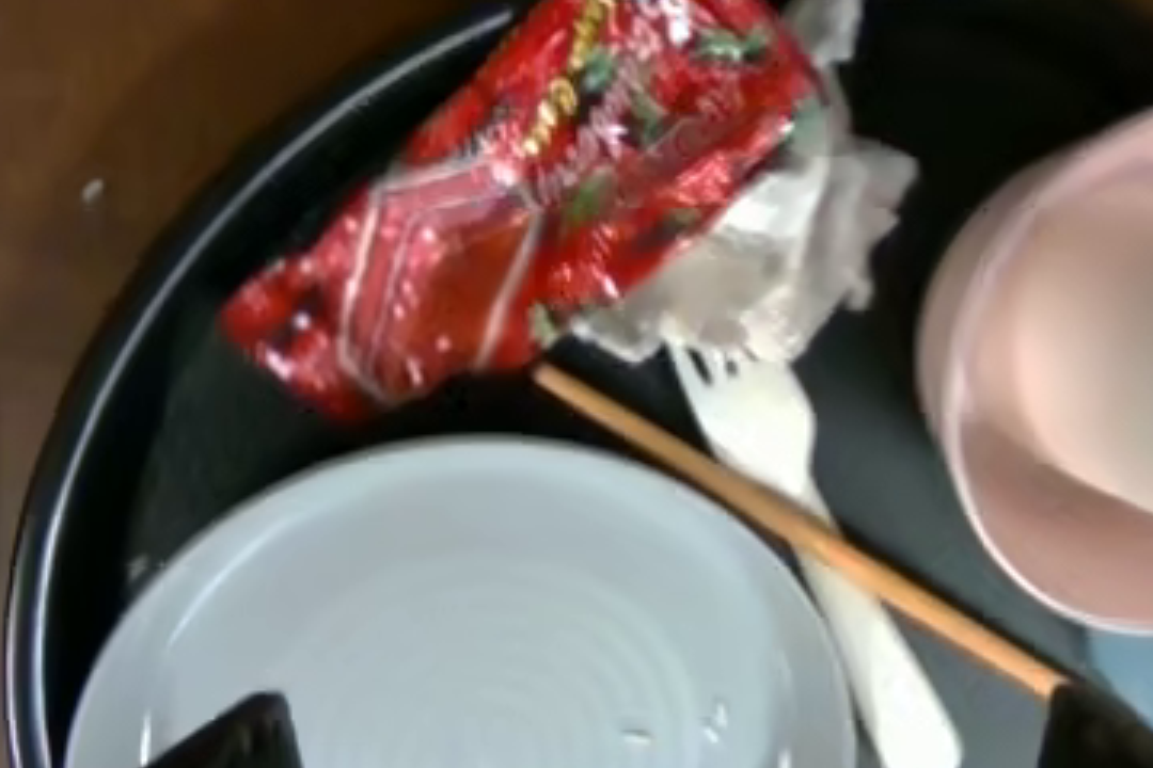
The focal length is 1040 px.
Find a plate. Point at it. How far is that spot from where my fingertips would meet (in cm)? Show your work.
Where the fingertips would meet: at (670, 744), depth ≈ 9.5 cm
Plate: at (536, 644), depth ≈ 26.5 cm
Ahead = object depth - fingertip depth = 26.5 - 9.5 = 17.0 cm
Right of the fingertips ≈ -3.6 cm
Down from the fingertips ≈ 3.4 cm
Distance = √(ahead² + right² + down²) = √(17.0² + (-3.6)² + 3.4²) = 17.7 cm
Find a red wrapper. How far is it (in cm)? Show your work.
Position in the image: (594, 148)
Edge pixels: (440, 109), (619, 292)
Apparent size = √((619 - 440)² + (292 - 109)²) = 256 px
Real size ≈ 5.3 cm
Distance = focal length · real size / apparent size = 1040 · 5.3 / 256 = 21.5 cm
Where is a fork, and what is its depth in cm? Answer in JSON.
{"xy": [751, 404], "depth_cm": 25.2}
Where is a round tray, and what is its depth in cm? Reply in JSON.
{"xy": [1007, 59], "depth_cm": 25.1}
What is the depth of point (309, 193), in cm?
22.4
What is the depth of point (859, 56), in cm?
24.6
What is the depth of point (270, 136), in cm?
21.0
